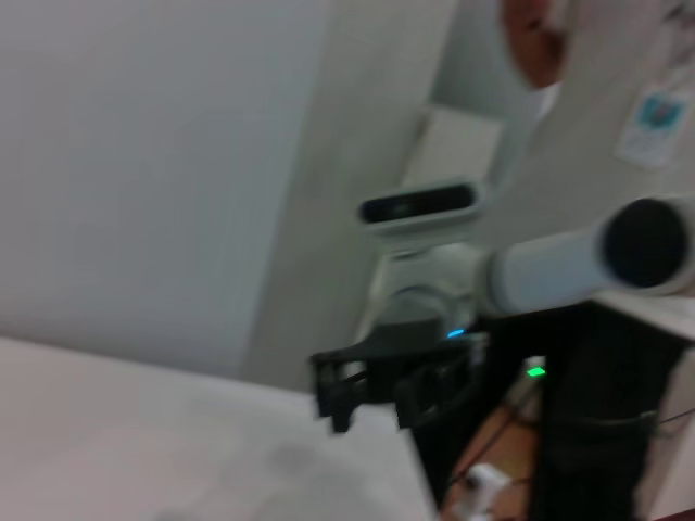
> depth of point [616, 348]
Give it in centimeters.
Depth: 103.0 centimeters.
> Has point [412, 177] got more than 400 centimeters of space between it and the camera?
No
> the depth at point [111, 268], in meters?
About 0.768 meters from the camera.
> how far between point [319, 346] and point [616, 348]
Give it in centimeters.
It's about 104.6 centimeters.
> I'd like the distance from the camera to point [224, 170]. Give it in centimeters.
Close to 77.1 centimeters.
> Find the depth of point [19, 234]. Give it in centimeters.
The camera is 73.5 centimeters from point [19, 234].
